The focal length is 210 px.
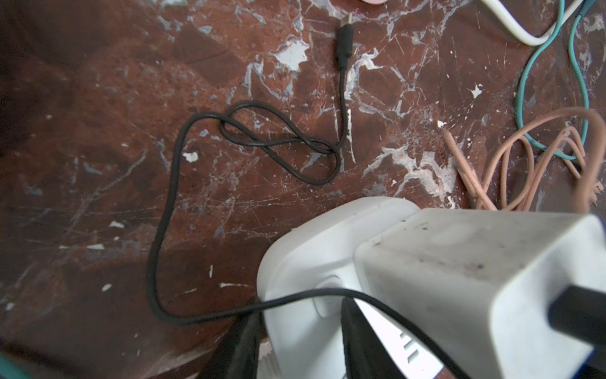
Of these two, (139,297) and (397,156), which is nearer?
(139,297)

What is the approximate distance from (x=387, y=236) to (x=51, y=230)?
14.5cm

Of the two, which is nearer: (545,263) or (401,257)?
(545,263)

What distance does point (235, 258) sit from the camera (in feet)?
0.367

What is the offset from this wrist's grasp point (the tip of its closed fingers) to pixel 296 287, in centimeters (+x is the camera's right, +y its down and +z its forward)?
(-0.1, -1.2, -0.3)

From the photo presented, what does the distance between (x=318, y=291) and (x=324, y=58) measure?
122 millimetres

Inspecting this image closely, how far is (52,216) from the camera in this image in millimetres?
88

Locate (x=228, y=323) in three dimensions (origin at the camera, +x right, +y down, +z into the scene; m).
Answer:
(-0.038, 0.065, 0.110)

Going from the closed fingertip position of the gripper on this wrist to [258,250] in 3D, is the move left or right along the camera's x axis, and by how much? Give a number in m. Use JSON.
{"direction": "left", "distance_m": 0.023}

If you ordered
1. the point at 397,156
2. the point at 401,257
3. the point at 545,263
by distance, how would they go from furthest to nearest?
1. the point at 397,156
2. the point at 401,257
3. the point at 545,263

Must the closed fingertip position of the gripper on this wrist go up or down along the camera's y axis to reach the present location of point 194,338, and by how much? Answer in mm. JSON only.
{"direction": "down", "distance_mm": 18}

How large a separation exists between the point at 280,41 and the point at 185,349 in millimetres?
159

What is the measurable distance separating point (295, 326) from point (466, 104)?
0.197 meters

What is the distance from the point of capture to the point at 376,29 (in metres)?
0.143

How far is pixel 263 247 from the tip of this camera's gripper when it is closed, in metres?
0.036

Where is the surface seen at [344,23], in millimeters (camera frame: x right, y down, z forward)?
(28, -98, 135)

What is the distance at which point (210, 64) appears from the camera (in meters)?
0.109

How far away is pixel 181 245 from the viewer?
0.340 ft

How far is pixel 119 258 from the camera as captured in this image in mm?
95

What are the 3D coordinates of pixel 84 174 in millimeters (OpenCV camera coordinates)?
(-94, -6, 92)

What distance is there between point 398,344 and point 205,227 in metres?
0.112

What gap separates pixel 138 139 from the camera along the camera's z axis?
9.8 cm

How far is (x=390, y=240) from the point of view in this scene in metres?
0.095

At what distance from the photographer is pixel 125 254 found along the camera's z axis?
0.096 meters

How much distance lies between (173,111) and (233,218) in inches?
2.23

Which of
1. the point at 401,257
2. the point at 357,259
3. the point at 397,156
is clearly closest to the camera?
the point at 401,257

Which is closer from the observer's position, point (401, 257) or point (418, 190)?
point (401, 257)
